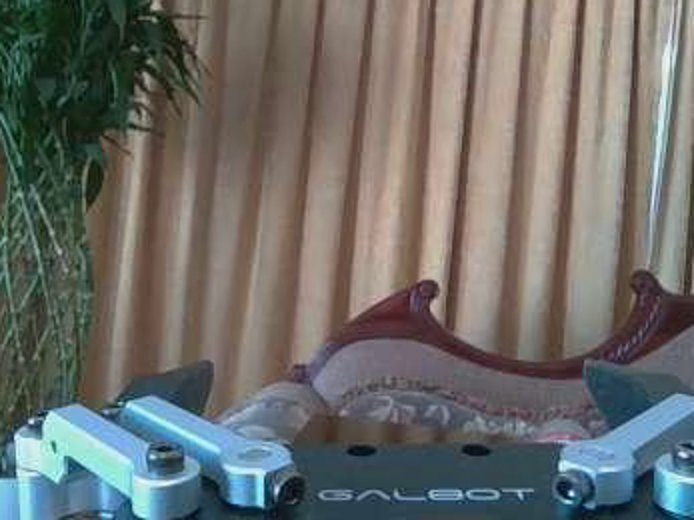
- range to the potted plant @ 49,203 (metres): 2.05
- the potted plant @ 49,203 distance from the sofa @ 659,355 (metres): 1.62
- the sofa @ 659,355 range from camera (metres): 2.02
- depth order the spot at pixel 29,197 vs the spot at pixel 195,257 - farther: spot at pixel 195,257
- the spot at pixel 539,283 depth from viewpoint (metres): 2.59
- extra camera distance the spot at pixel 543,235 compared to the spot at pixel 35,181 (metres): 0.55
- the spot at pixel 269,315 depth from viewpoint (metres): 2.73
